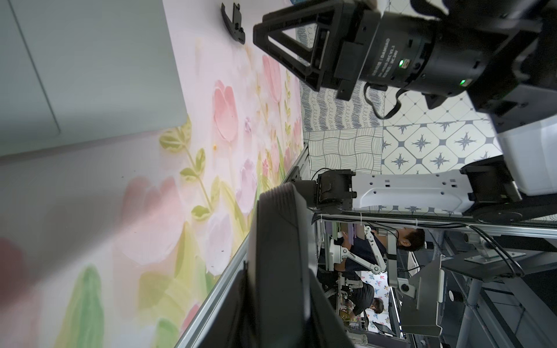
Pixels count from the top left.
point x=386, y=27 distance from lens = 166 millimeters.
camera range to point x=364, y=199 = 397 millimeters.
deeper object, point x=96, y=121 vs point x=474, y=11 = Point x=474, y=11.
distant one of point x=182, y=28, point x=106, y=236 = Point x=182, y=28.
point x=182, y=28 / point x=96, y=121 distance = 115 millimeters.
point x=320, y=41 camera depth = 176 millimeters.
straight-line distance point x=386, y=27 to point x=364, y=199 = 299 millimeters.
